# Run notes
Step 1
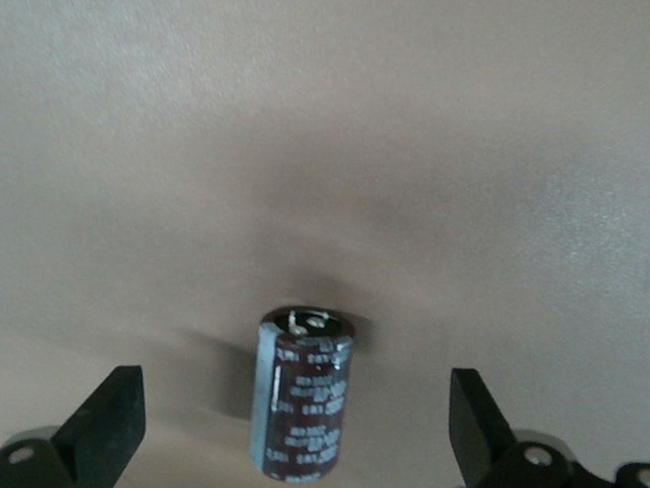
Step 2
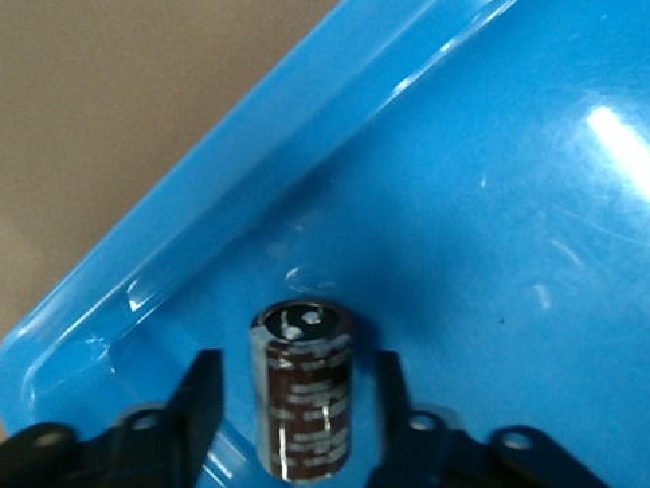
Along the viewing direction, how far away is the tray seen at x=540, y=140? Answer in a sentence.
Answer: Looking through the camera, the tray seen at x=540, y=140 is about 135mm away.
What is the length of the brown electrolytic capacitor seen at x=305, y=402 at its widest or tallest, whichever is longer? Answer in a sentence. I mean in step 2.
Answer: The longest side of the brown electrolytic capacitor seen at x=305, y=402 is approximately 54mm.
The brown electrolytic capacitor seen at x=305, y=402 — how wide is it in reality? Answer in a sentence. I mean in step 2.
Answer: To grasp the brown electrolytic capacitor seen at x=305, y=402, the gripper must open about 28mm.
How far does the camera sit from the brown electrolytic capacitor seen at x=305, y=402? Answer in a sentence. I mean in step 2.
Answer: The photo places the brown electrolytic capacitor seen at x=305, y=402 at a depth of 146mm.
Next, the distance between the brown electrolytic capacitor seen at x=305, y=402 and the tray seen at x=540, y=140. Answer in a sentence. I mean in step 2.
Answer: distance from the brown electrolytic capacitor seen at x=305, y=402 to the tray seen at x=540, y=140 is roughly 96mm
